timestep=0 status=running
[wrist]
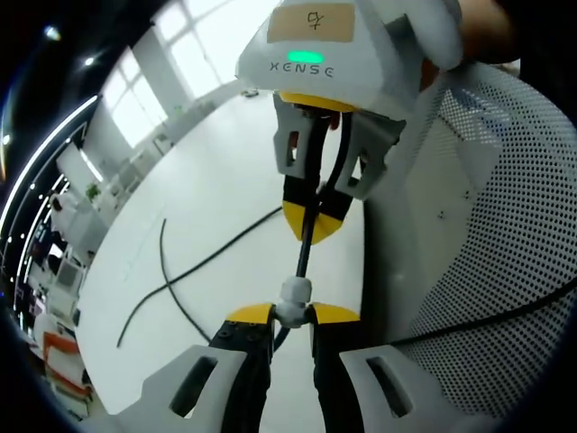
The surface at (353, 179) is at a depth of 125 millimetres.
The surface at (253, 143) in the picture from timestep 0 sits 553 millimetres from the camera.
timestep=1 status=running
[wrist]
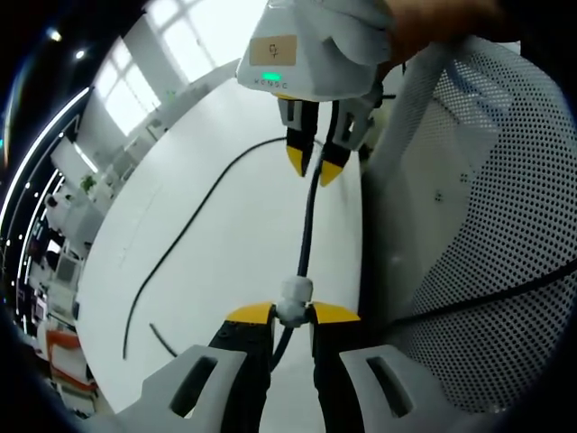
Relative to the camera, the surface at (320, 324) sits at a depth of 83 millimetres.
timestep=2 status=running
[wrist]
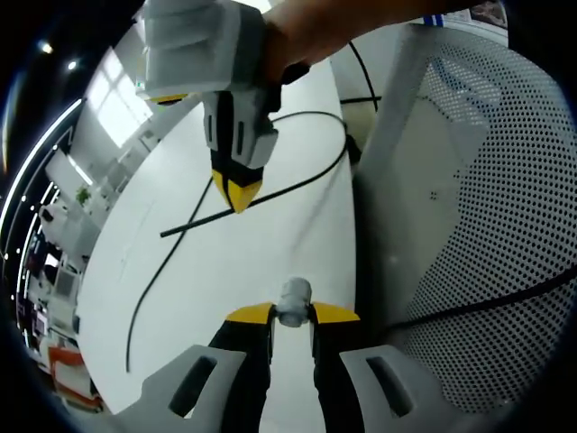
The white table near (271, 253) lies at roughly 250 millimetres from the camera.
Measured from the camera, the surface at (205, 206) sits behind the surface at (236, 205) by 186 millimetres.
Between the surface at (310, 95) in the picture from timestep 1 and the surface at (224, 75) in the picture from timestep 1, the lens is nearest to the surface at (310, 95) in the picture from timestep 1.
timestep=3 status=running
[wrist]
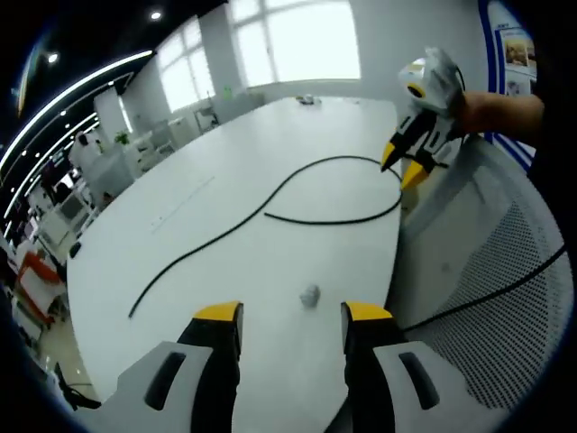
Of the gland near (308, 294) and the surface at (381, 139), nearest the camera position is the gland near (308, 294).
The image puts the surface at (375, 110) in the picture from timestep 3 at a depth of 1081 millimetres.
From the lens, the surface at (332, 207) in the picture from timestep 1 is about 255 millimetres away.
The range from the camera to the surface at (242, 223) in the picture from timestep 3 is 410 millimetres.
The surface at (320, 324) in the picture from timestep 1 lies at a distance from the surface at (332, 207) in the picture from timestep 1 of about 189 millimetres.
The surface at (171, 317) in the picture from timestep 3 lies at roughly 259 millimetres from the camera.
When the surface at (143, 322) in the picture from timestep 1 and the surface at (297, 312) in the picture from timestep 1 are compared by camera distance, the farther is the surface at (143, 322) in the picture from timestep 1.
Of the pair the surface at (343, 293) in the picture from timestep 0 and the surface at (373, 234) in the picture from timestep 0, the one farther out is the surface at (373, 234) in the picture from timestep 0.
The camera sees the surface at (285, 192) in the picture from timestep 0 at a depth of 151 millimetres.
